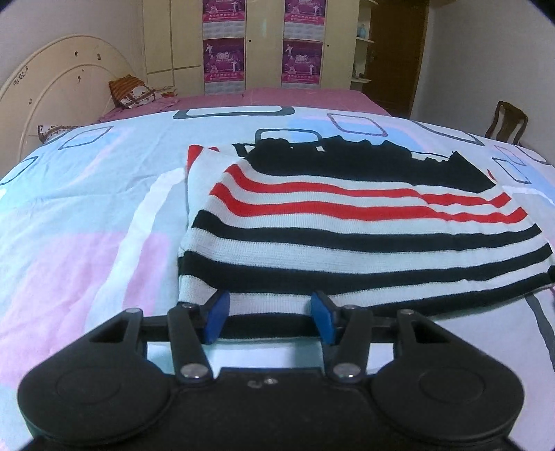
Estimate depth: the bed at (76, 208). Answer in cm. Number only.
21.9

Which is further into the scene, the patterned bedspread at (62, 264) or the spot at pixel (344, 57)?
spot at pixel (344, 57)

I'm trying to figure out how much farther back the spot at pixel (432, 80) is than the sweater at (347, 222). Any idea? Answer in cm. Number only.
207.5

